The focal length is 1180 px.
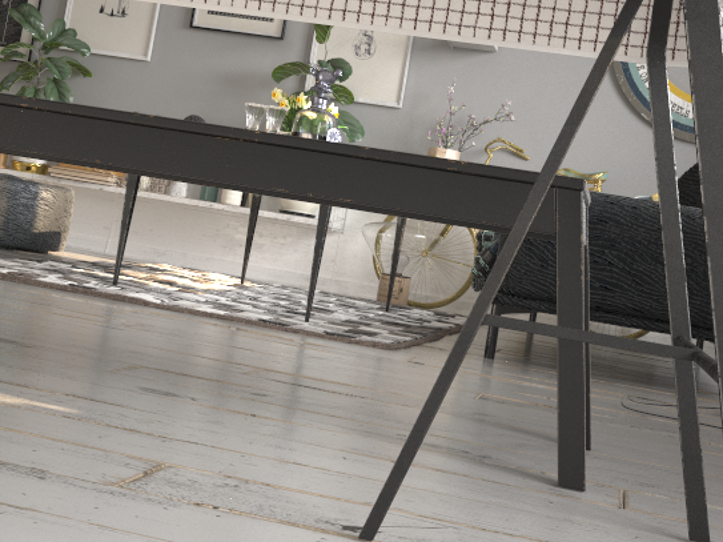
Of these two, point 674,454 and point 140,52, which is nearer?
point 674,454

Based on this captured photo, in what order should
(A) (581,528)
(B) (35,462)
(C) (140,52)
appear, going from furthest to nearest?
(C) (140,52) > (A) (581,528) > (B) (35,462)

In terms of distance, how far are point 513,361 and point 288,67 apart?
314cm

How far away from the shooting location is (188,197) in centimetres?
691

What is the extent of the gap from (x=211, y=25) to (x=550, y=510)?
18.7 ft

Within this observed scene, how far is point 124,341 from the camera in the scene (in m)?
2.70

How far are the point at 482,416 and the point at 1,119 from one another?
1.10 m

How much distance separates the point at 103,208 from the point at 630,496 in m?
5.62

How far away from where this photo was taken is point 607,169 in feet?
21.0

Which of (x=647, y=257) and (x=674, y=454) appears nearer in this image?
(x=674, y=454)

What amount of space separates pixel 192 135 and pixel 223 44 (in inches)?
201

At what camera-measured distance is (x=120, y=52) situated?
6.99 meters

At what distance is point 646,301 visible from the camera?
146 inches

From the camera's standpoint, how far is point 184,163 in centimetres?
192

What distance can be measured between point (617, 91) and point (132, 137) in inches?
191

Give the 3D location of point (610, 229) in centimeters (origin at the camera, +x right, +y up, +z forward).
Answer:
(79, 13, 371)

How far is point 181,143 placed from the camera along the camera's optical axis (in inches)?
75.8

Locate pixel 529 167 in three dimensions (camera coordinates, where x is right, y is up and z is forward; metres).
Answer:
(0.93, 0.58, 6.49)

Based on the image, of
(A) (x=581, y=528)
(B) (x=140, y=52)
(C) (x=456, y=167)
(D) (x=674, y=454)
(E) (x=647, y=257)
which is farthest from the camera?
(B) (x=140, y=52)

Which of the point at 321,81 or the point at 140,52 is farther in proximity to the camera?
the point at 140,52

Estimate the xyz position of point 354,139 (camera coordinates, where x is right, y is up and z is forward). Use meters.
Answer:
(-0.04, 0.72, 6.42)

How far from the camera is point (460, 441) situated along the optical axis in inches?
80.1

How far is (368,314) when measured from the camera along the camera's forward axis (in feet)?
15.9
